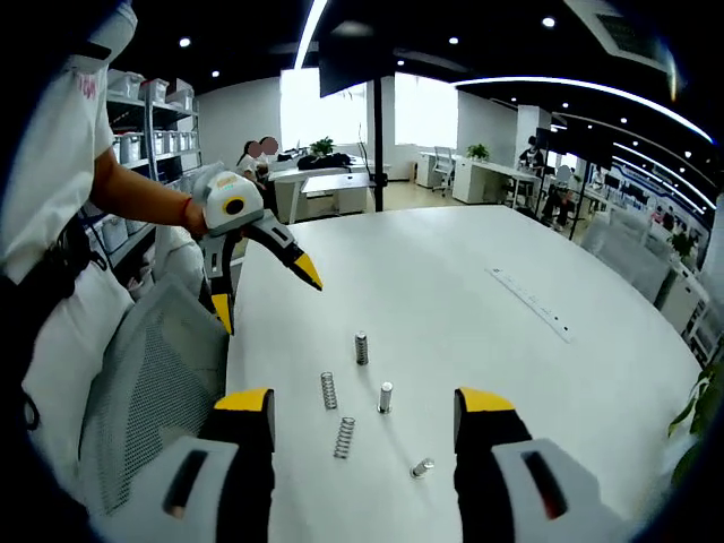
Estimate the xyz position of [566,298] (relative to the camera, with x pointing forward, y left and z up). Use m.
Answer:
(0.426, -0.484, -0.041)

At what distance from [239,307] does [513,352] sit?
1.659ft

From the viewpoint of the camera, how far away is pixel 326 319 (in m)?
0.403

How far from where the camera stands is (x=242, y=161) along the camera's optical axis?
2379mm

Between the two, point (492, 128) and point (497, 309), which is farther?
point (492, 128)

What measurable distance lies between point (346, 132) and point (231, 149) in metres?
2.202

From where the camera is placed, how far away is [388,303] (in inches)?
17.15

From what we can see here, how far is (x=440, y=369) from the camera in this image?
312 millimetres

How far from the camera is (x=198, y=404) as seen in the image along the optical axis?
0.236 m

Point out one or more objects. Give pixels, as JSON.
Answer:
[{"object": "mesh chair", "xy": [148, 386]}]

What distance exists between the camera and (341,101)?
3.497 metres

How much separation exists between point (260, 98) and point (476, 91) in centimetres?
466.9

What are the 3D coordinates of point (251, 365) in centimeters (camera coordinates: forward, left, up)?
(31.4, 17.2, -12.8)

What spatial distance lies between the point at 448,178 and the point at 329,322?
4364 mm

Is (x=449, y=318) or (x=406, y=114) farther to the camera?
(x=406, y=114)

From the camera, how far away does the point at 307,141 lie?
12.434 ft

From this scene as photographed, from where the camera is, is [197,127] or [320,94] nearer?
[320,94]

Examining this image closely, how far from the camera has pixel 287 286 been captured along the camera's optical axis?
484mm
